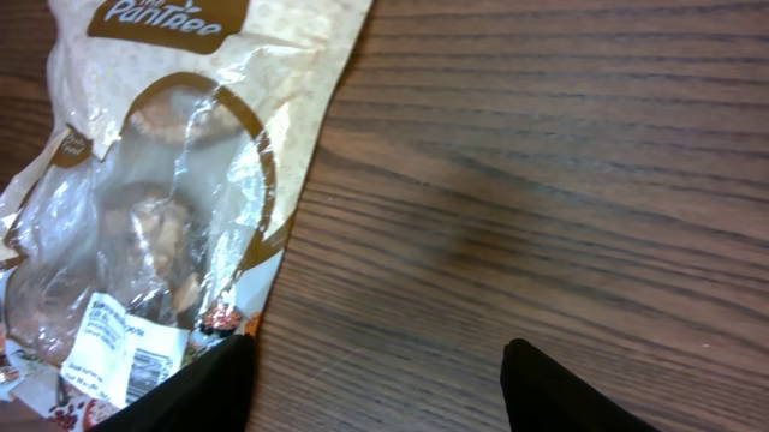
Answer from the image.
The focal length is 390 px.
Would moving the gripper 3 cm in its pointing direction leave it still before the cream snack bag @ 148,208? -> Yes.
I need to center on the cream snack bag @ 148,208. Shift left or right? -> The answer is left.
